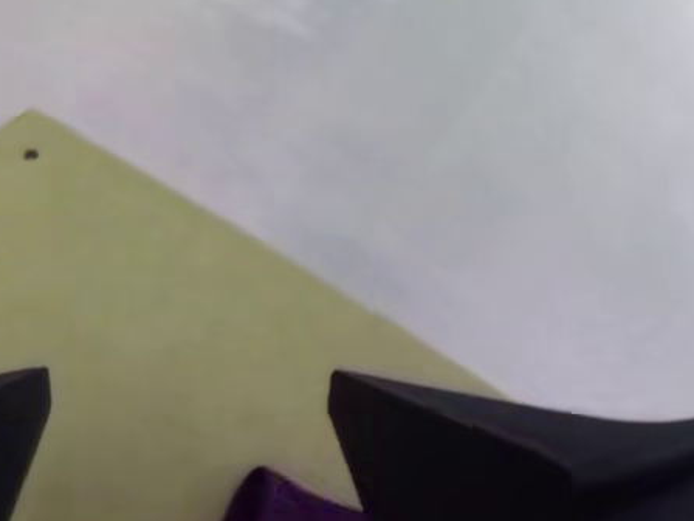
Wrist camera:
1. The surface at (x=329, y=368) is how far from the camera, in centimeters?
22.3
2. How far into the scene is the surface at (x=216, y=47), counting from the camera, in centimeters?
32.4
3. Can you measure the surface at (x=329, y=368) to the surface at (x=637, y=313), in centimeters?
26.6
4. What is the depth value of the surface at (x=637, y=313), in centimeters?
35.8
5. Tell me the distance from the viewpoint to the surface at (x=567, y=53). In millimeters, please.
266
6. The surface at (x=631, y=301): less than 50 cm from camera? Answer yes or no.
yes
